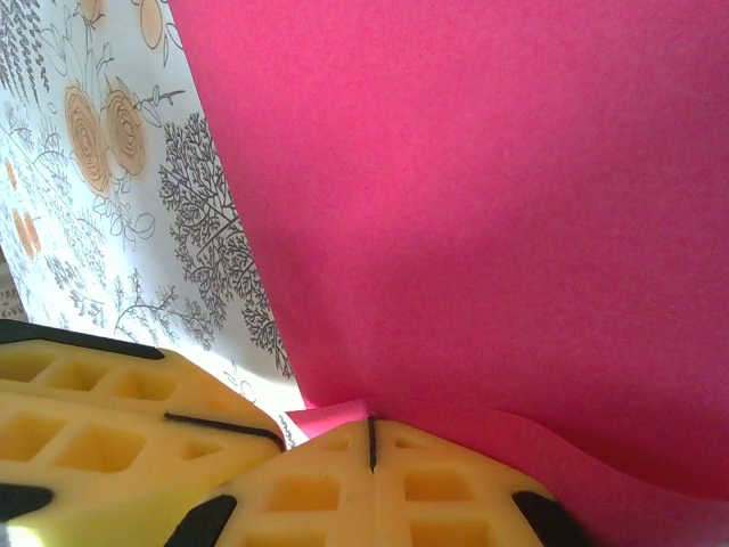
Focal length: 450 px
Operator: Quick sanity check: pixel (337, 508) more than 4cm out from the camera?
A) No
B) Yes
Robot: B
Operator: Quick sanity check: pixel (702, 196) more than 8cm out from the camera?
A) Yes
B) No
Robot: B
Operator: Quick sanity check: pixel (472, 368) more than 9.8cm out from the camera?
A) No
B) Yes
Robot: A
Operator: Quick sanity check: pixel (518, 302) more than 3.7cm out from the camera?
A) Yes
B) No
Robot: A
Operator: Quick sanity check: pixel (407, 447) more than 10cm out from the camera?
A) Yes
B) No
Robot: B
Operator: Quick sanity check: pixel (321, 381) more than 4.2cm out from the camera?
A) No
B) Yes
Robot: B
